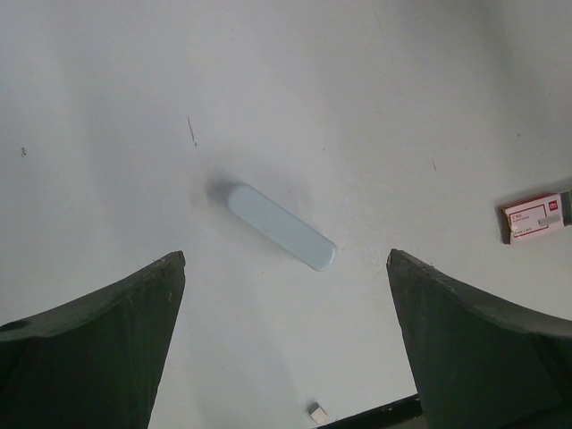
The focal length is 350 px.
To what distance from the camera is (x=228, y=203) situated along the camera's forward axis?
289 mm

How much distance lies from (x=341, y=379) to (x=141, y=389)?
286 millimetres

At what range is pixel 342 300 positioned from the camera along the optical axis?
0.35 metres

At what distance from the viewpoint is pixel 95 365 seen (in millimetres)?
82

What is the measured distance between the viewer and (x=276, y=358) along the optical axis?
1.111 feet

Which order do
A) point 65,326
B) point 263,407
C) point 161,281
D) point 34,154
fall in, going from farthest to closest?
1. point 263,407
2. point 34,154
3. point 161,281
4. point 65,326

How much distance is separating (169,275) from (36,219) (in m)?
0.23

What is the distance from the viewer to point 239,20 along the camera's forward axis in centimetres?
30.9

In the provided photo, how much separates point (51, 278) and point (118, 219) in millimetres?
74

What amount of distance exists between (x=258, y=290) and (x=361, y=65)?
234 millimetres

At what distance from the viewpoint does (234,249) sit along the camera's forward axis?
1.058 feet

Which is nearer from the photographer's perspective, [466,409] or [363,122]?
[466,409]

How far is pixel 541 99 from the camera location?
1.208 feet

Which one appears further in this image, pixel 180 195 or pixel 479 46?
pixel 479 46

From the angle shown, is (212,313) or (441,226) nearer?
(212,313)

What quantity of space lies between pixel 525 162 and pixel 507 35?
5.17 inches

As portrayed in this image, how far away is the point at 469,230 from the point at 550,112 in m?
0.15

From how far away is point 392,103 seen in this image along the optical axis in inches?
13.38

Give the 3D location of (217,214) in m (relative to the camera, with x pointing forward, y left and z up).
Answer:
(0.317, 0.064, 0.002)

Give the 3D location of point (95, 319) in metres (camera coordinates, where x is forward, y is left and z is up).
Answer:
(0.083, 0.046, -0.024)

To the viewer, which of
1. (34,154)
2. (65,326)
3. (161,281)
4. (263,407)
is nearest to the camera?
(65,326)

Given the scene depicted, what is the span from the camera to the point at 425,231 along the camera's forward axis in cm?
35.6

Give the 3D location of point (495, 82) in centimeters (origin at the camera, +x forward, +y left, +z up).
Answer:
(35.8, -21.2, 13.8)
